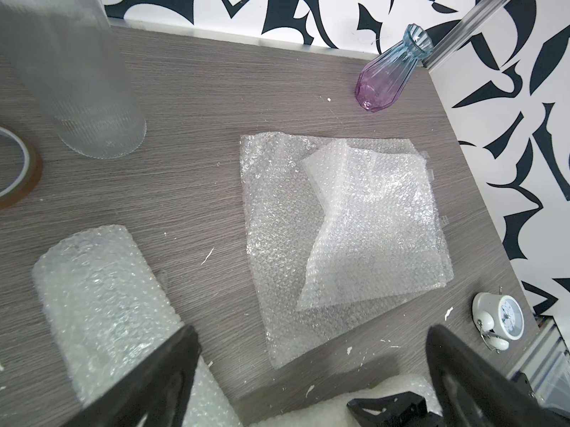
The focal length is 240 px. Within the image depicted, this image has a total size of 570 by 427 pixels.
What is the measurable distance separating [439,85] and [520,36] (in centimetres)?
20.0

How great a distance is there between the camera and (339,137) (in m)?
0.462

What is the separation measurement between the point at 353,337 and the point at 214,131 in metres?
0.364

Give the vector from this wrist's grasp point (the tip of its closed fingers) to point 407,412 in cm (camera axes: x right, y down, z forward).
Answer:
(11.4, 14.1, 13.9)

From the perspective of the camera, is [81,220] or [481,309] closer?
[81,220]

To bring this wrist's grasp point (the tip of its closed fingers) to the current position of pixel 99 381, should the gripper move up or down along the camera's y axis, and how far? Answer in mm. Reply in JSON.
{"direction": "down", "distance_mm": 72}

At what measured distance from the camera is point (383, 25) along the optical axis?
540 millimetres

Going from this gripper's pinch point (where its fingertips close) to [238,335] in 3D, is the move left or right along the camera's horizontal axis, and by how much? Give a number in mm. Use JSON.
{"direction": "left", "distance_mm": 66}

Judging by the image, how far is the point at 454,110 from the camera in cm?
65.6

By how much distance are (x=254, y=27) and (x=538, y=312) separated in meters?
0.945

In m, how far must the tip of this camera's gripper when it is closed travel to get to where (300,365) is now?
0.274

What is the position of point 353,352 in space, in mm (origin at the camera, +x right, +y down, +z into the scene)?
(105, 196, 358)

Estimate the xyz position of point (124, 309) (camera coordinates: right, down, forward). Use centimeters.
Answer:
(-13.5, 7.7, 22.1)

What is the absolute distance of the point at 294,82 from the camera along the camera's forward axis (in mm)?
457

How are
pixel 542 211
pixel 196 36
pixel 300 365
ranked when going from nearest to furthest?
pixel 300 365 < pixel 196 36 < pixel 542 211

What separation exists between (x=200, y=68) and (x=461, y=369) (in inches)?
18.00

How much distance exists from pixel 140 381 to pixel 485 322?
571 mm

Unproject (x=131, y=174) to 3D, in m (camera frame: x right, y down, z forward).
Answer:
(-0.189, -0.046, 0.317)

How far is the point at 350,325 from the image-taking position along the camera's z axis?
364 mm

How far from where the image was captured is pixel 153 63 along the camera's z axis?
36.7cm

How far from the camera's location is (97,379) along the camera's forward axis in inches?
7.95

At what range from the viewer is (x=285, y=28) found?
0.476 metres

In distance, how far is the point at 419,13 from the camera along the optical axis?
0.536 meters

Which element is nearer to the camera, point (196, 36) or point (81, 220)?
point (81, 220)

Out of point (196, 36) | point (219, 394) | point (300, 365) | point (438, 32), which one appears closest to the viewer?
point (219, 394)

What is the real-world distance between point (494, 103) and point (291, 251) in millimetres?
664

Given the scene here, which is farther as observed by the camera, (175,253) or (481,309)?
(481,309)
